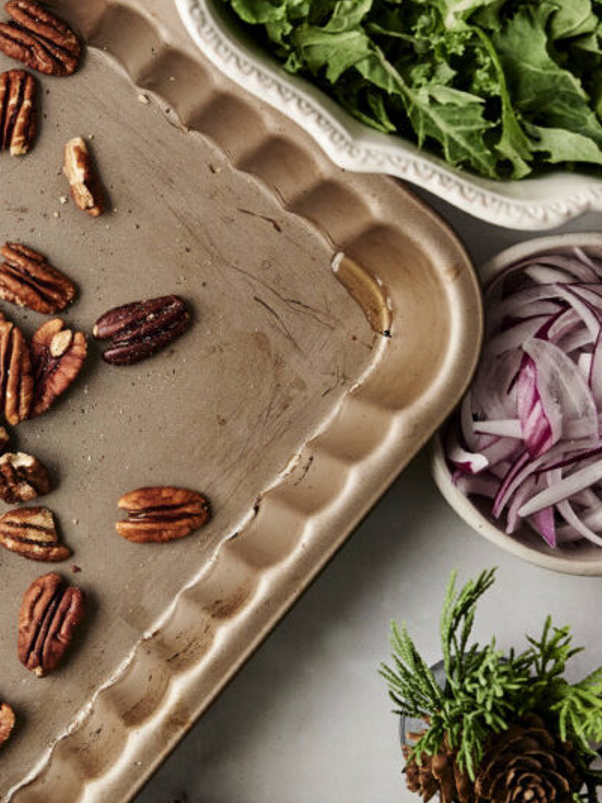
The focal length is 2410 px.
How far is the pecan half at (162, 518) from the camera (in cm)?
70.2
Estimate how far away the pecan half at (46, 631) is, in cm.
70.4
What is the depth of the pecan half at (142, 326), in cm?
70.2
